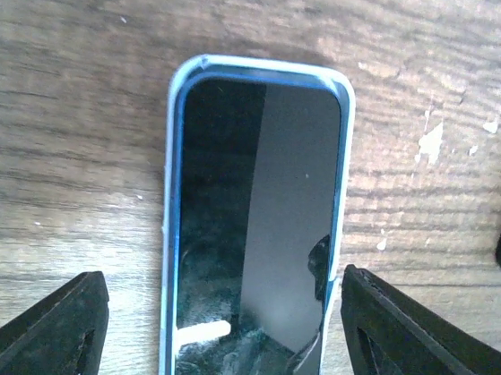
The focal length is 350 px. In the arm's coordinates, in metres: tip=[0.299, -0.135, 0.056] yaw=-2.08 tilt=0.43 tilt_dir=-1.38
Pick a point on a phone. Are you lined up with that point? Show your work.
Phone: at (259, 128)
Going straight down, the gripper lands at: (190, 241)
Gap right in the image ≈ 0.027 m
Gap up in the image ≈ 0.040 m
Image right, in the arm's axes = (cos(yaw), sin(yaw)) = (cos(-2.08), sin(-2.08)) = (-0.487, -0.873)
Image up, in the arm's axes = (-sin(yaw), cos(yaw)) = (0.873, -0.487)
Move = gap right * image right + gap up * image up = 0.027 * (-0.487, -0.873) + 0.040 * (0.873, -0.487) = (0.022, -0.043) m
New position = tip + move = (0.299, -0.135) + (0.022, -0.043) = (0.321, -0.178) m
Distance to move = sqrt(0.022^2 + (-0.043)^2) = 0.048 m
Lined up (within 0.02 m)? 0.048 >= 0.02, so no
